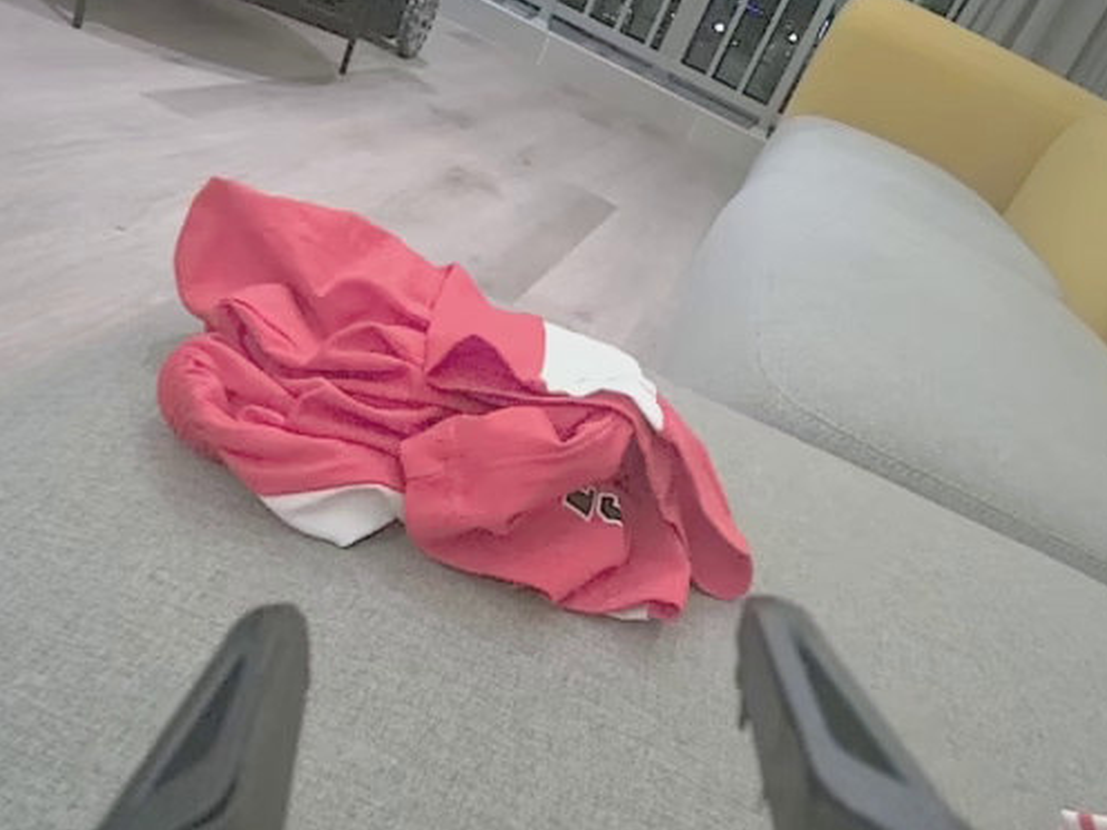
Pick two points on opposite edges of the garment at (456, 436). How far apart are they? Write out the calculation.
Actual size ≈ 21.8 cm
Opposite edges: (183, 300), (748, 583)
Size in the image = √((748 − 183)² + (583 − 300)²) = 632 px
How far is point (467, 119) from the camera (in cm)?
268.1
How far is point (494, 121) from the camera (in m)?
2.815
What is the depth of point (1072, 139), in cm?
257.1
